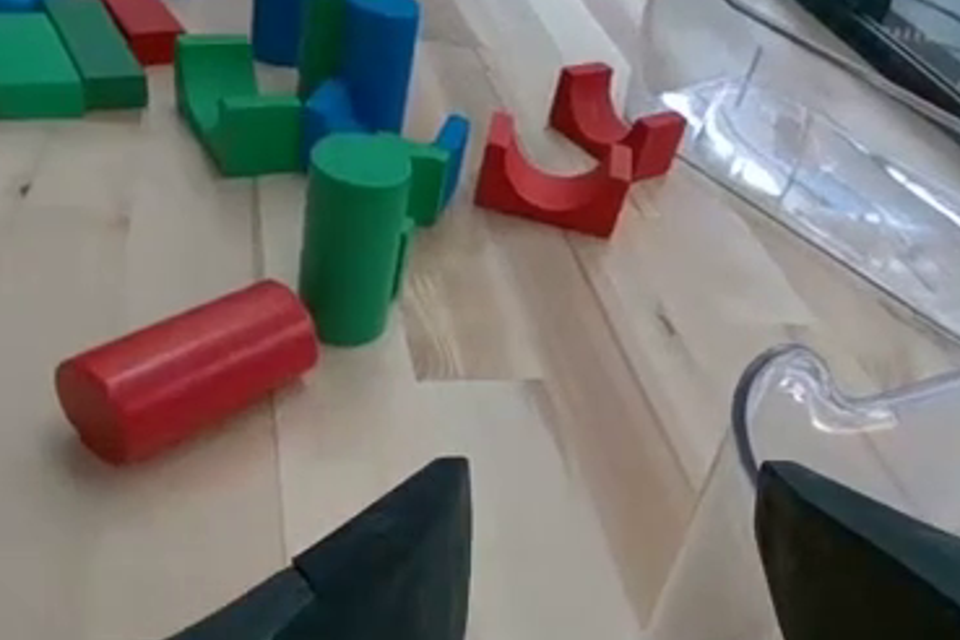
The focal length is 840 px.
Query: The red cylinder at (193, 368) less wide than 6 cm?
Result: yes
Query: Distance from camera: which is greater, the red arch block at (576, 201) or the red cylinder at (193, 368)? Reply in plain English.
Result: Of the red arch block at (576, 201) and the red cylinder at (193, 368), the one sitting further away is the red arch block.
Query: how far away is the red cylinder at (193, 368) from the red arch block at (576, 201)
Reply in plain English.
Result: The direct distance between the red arch block at (576, 201) and the red cylinder at (193, 368) works out to 183 mm.
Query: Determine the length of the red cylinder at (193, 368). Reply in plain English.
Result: The true length of the red cylinder at (193, 368), not its pixel size, is 65 mm.
